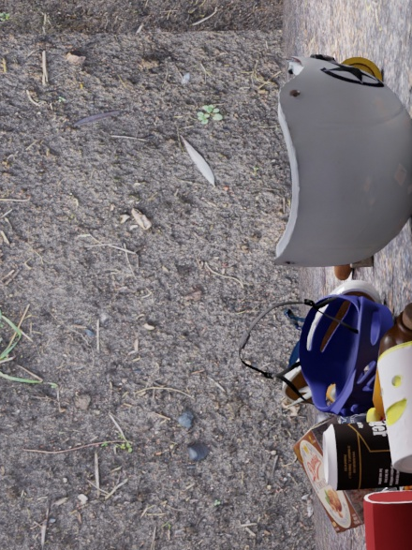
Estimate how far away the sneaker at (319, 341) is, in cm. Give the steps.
Opposite edges: (345, 279), (345, 413)
Real size across the line of sight ≈ 21.7 cm
Size in the image = 413 - 279 = 134 px
Focal length ≈ 860 px
Distance from the camera = focal length * real size / size in the image = 860 * 21.7 / 134 = 139.3 cm
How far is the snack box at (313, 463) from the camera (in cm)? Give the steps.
Opposite edges: (314, 426), (359, 526)
Real size across the line of sight ≈ 15.3 cm
Size in the image = sqrt((359 - 314)^2 + (526 - 426)^2) = 110 px
Distance from the camera = focal length * real size / size in the image = 860 * 15.3 / 110 = 119.6 cm
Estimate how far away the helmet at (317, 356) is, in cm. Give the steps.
Opposite edges: (239, 348), (380, 348)
Real size across the line of sight ≈ 19.0 cm
Size in the image = 380 - 239 = 141 px
Distance from the camera = focal length * real size / size in the image = 860 * 19.0 / 141 = 115.9 cm
